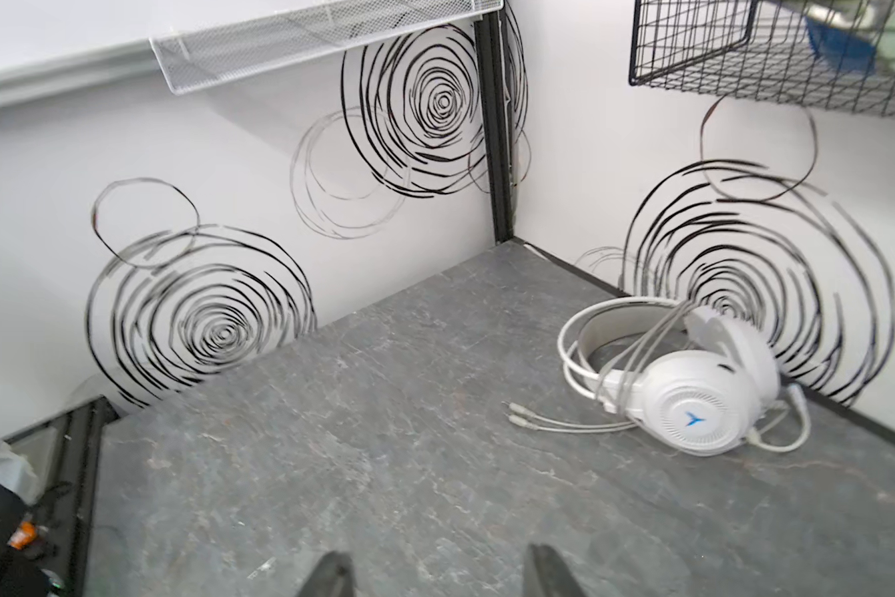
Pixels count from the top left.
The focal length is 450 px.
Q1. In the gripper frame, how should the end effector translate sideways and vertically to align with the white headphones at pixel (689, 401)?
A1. right by 23.1 cm; down by 16.0 cm

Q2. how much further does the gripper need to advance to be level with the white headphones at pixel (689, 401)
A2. 26.2 cm

